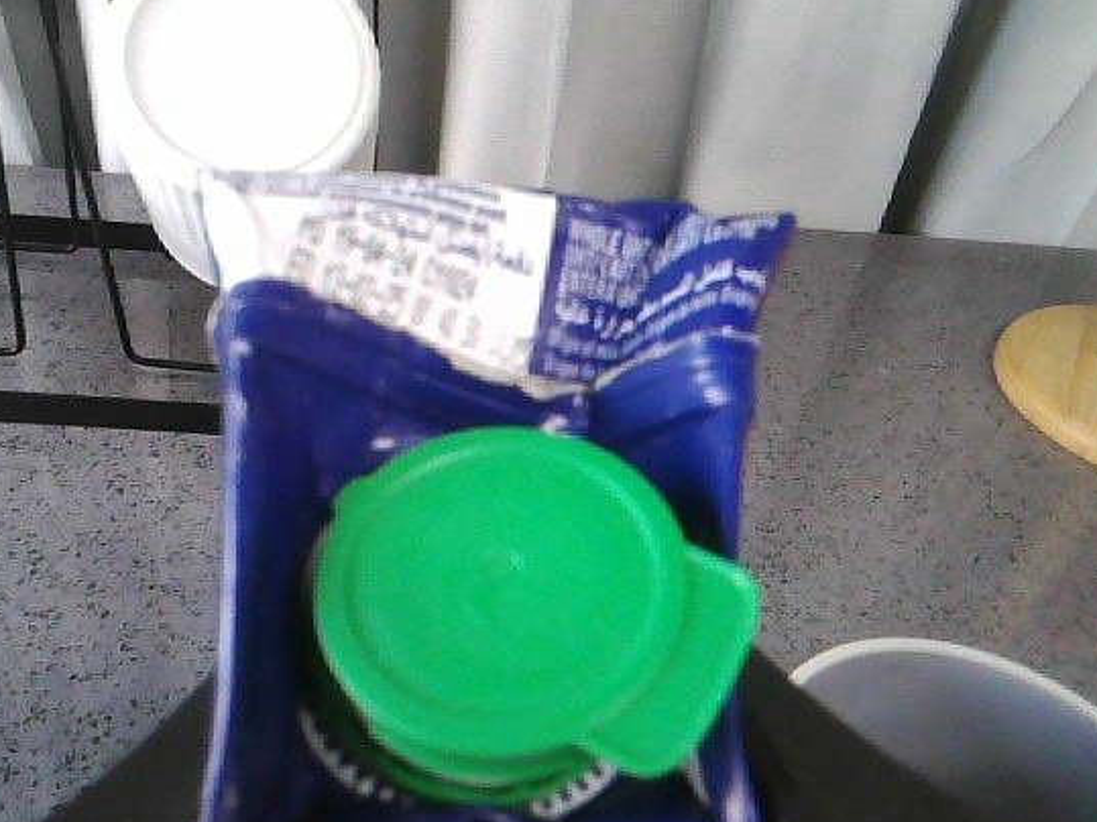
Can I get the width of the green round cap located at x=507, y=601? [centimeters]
3.4 cm

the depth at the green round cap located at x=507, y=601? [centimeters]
7.7 cm

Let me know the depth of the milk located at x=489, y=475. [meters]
0.081 m

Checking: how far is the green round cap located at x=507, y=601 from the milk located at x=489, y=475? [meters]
0.010 m

